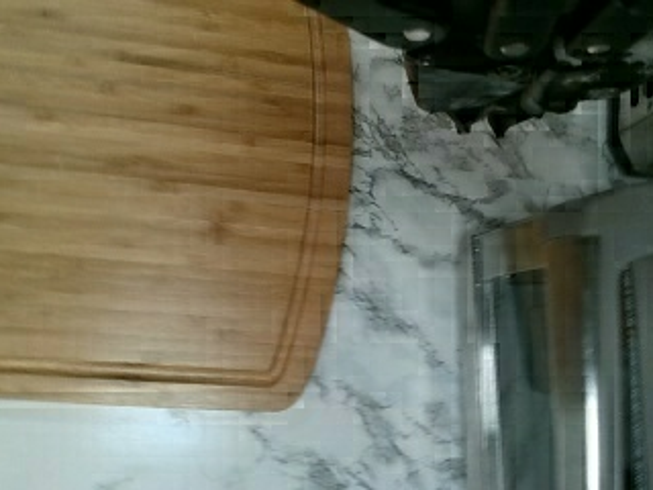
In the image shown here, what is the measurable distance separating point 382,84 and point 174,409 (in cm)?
25.5

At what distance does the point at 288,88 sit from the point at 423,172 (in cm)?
10.8

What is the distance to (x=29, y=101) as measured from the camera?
39.2 centimetres

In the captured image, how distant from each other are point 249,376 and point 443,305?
137 mm

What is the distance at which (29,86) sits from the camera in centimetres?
39.3

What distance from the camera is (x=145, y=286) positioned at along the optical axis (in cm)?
38.4

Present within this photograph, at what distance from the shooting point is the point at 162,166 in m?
0.395

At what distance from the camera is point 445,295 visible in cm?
42.5

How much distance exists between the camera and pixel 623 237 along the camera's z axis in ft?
0.689

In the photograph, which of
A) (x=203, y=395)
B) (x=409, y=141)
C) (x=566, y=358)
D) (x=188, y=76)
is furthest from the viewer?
(x=409, y=141)

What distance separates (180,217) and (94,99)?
89mm

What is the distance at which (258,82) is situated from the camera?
411 millimetres

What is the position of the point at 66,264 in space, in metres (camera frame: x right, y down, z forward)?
(-0.151, 0.011, 0.380)

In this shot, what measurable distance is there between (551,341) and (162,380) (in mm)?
245

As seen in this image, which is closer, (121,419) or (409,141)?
(121,419)

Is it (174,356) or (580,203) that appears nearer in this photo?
(580,203)

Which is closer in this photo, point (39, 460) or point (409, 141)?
point (39, 460)

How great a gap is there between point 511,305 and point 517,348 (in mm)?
26

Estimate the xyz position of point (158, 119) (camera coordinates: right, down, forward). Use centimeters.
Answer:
(-10.4, -7.8, 39.9)

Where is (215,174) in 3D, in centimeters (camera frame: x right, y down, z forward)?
(-6.9, -4.4, 39.9)

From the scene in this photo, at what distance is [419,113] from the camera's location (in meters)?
0.442

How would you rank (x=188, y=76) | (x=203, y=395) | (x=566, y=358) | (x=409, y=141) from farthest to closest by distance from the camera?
(x=409, y=141)
(x=188, y=76)
(x=203, y=395)
(x=566, y=358)

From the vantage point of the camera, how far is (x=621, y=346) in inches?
8.08
